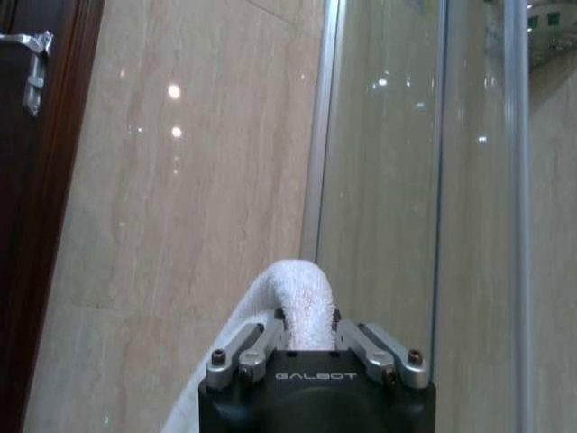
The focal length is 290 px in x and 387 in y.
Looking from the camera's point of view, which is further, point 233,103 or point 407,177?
point 233,103

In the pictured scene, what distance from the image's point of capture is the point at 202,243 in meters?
0.650

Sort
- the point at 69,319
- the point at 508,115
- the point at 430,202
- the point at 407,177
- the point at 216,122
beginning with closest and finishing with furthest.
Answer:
the point at 508,115 → the point at 430,202 → the point at 407,177 → the point at 69,319 → the point at 216,122

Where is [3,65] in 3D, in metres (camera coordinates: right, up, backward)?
(-0.616, 0.242, -0.621)

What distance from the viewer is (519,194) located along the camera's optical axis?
0.335 metres

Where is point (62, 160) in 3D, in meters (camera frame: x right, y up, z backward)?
(-0.436, 0.082, -0.549)

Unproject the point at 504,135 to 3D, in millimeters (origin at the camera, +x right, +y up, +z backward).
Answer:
(261, 75, -356)

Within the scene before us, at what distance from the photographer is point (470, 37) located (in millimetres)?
403

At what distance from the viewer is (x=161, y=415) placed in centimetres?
59.5

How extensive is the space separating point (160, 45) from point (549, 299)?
1.300m

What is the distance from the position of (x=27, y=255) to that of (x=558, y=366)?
1418mm

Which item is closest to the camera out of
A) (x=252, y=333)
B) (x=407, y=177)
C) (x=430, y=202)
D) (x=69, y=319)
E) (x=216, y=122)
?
(x=252, y=333)

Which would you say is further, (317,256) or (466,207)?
(317,256)

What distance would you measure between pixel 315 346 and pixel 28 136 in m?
0.763

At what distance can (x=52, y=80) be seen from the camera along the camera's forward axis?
0.570 m

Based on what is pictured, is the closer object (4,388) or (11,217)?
(4,388)

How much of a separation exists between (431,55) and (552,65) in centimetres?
100.1

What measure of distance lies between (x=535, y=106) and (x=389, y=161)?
38.31 inches

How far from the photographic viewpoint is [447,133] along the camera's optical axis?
0.408m

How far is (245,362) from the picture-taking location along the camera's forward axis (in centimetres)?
12.0

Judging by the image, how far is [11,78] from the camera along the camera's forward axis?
623mm

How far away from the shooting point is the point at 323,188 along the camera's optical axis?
29.16 inches

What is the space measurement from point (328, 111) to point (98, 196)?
550 millimetres
